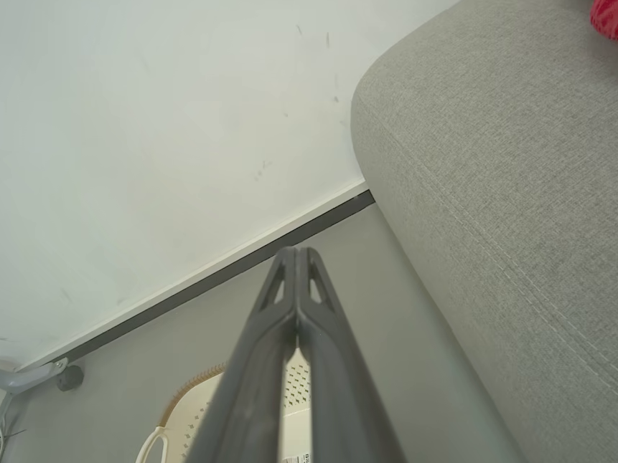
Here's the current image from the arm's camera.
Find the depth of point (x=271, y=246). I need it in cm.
roughly 79.9 centimeters
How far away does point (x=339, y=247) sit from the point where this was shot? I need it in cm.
roughly 75.1 centimeters
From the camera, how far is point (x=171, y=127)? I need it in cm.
roughly 62.7 centimeters
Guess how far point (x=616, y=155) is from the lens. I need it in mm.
roughly 183 millimeters
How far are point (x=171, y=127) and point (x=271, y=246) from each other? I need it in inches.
roughly 12.6 inches
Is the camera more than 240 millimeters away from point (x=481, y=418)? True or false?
true
